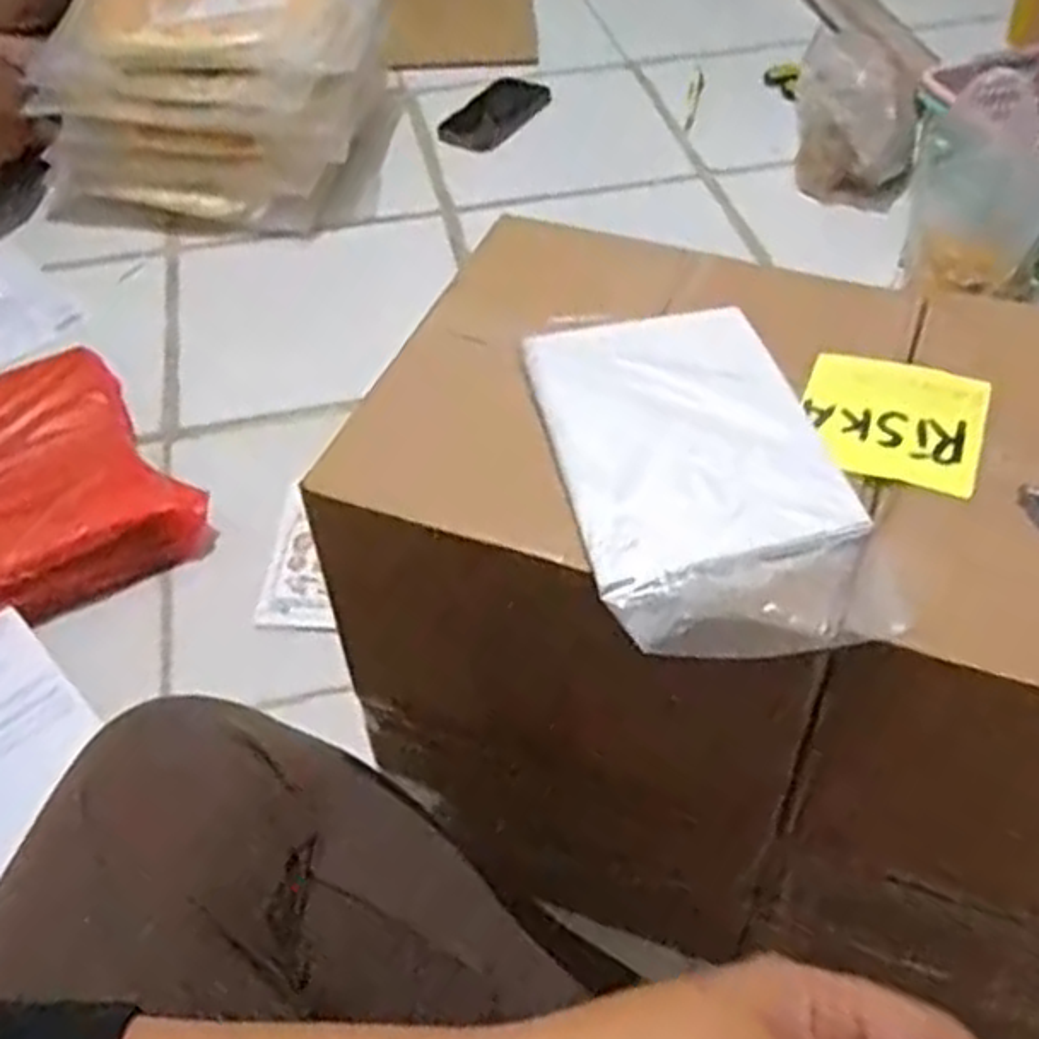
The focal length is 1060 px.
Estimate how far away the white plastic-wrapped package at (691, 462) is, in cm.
43.6
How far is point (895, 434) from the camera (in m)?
0.452
